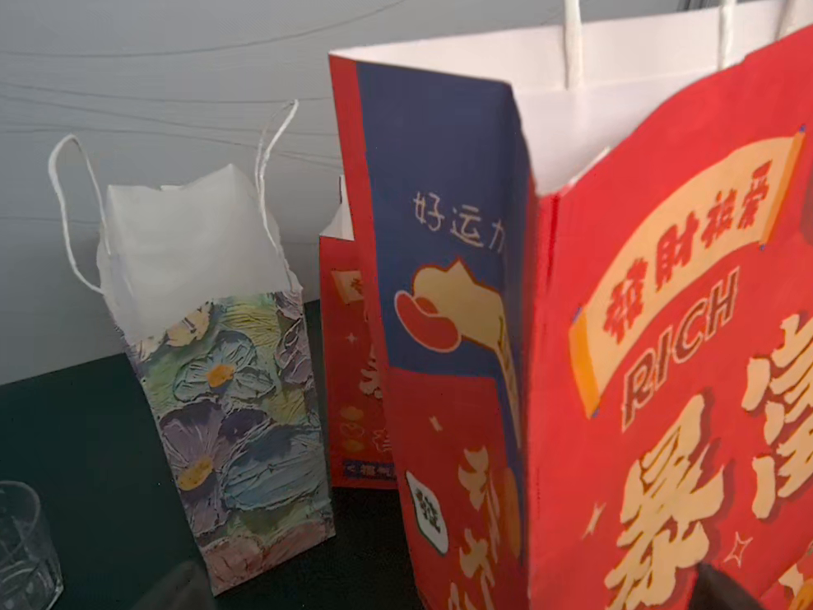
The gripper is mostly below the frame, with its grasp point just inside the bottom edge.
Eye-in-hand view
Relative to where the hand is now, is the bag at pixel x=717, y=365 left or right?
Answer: right
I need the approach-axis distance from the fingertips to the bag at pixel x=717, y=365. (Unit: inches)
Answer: 2.9
